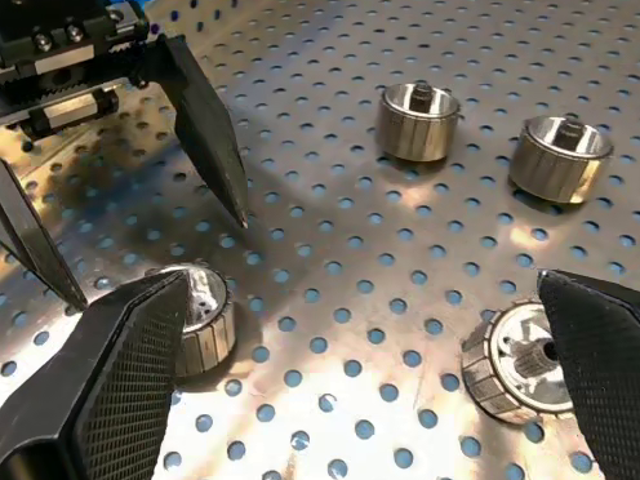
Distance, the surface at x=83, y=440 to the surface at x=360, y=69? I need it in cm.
about 26.1 cm
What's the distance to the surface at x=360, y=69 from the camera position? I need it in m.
about 0.285 m
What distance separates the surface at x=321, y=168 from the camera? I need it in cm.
about 24.3 cm
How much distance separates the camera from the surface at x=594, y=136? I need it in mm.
about 218 mm
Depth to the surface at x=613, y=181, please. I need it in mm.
about 233 mm
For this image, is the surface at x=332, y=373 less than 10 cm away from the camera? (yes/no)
no
